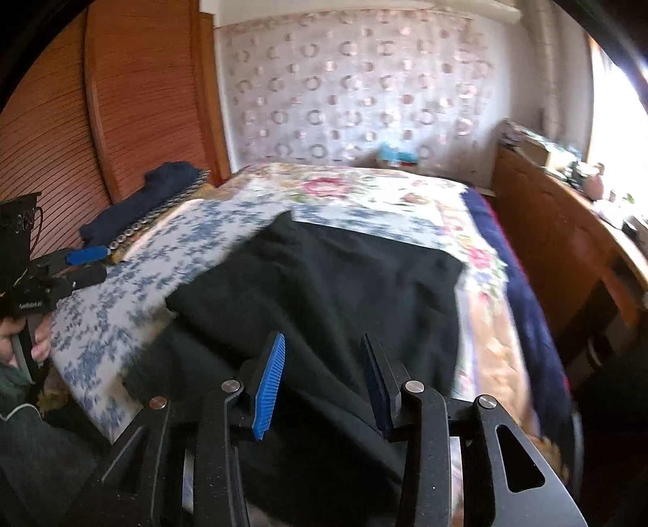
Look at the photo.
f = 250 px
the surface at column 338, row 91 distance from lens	1.694 meters
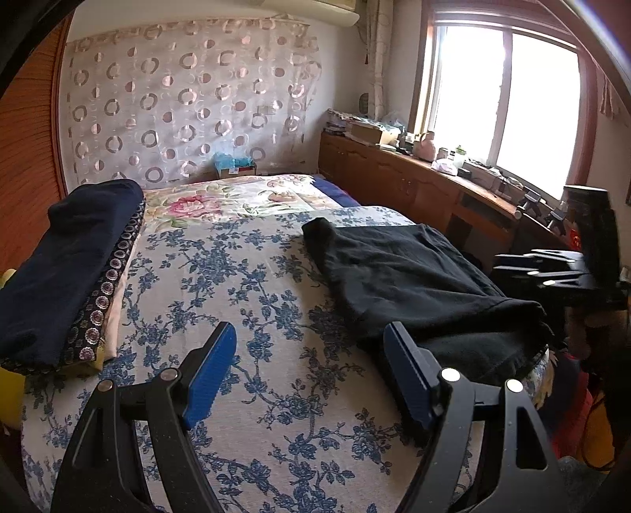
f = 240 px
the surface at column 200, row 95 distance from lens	1.423 meters
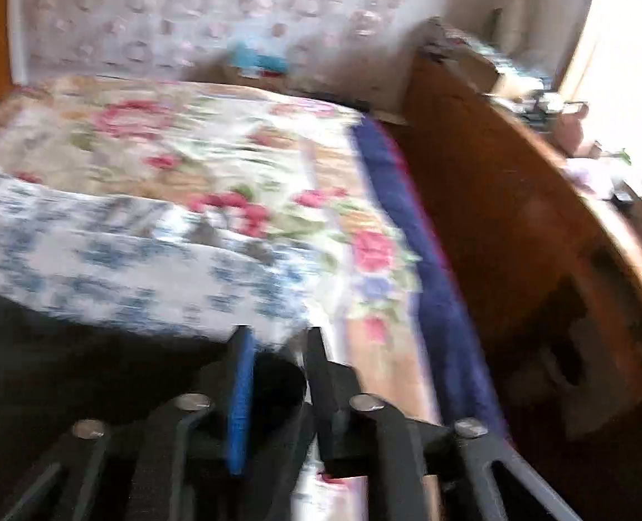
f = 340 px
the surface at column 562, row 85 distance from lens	1.327 meters
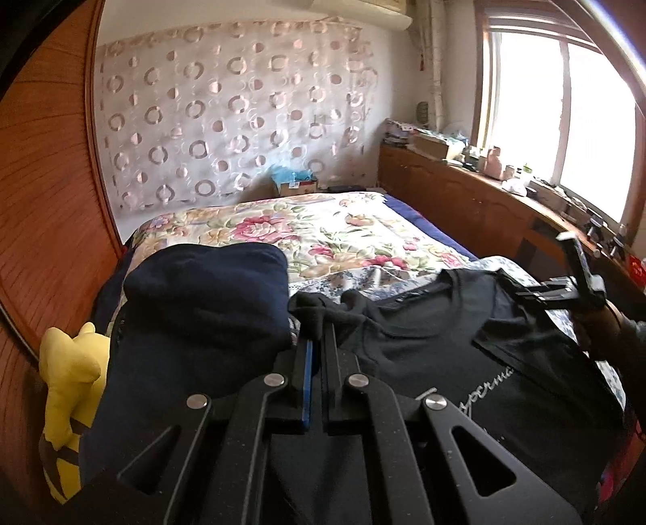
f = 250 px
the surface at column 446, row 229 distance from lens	1.630 meters
